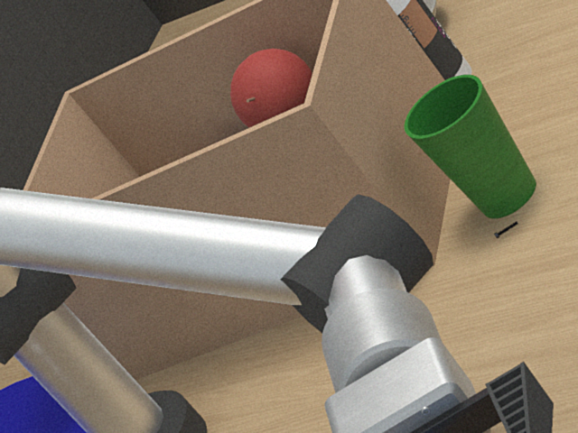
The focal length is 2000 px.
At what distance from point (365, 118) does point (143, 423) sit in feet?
0.93

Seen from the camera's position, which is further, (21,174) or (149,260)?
(21,174)

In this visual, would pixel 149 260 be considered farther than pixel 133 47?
No

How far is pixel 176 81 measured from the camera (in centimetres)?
169.1

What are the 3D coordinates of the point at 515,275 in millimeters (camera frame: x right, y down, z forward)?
(163, 43, 1442)

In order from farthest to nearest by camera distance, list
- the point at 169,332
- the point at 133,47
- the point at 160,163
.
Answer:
the point at 133,47
the point at 160,163
the point at 169,332

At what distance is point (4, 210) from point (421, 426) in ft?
1.20

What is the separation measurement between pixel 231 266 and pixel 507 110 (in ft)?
1.32

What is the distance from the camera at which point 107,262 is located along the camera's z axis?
132.6cm

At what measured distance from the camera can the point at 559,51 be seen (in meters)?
1.63

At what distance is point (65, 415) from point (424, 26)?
0.44 metres

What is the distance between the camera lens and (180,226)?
1312 millimetres

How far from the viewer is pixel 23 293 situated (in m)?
1.42

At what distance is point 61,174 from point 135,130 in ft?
0.31

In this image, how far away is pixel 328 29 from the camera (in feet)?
4.95

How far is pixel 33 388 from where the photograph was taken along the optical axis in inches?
67.56

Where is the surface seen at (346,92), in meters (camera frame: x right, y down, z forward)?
(0.043, -0.093, 1.490)

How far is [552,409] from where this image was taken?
1.13 meters

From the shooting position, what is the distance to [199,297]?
1.58m

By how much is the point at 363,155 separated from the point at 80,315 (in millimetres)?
291

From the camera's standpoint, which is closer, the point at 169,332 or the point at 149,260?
the point at 149,260

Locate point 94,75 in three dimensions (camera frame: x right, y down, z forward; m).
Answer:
(-0.201, -0.146, 2.068)

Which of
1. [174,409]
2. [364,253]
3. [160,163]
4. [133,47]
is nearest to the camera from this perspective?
[364,253]
